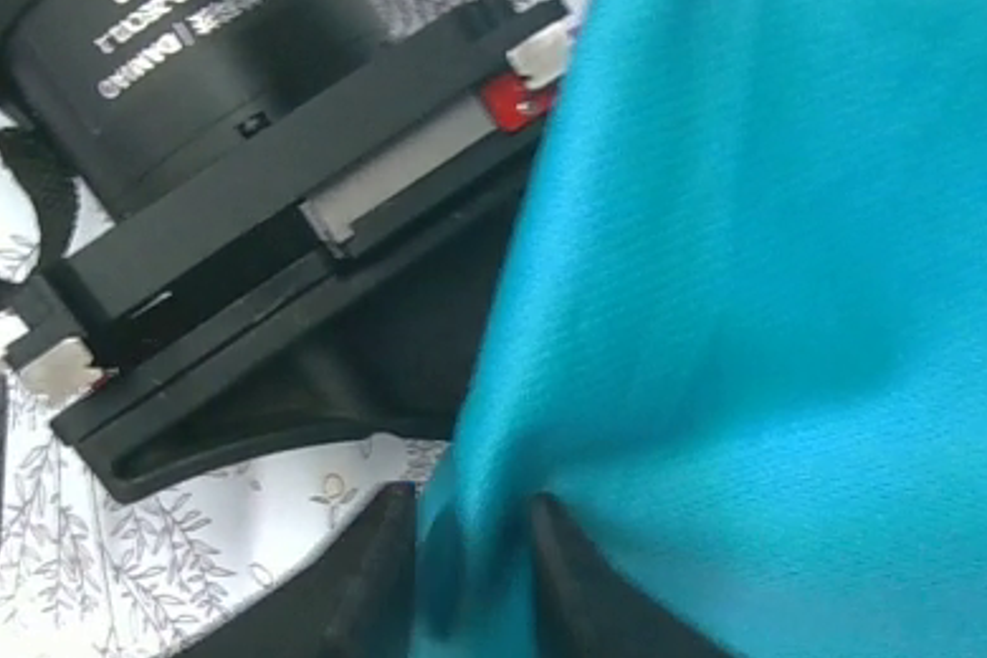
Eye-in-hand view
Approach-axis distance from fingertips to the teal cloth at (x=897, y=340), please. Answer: About 0.031 meters, forward only.
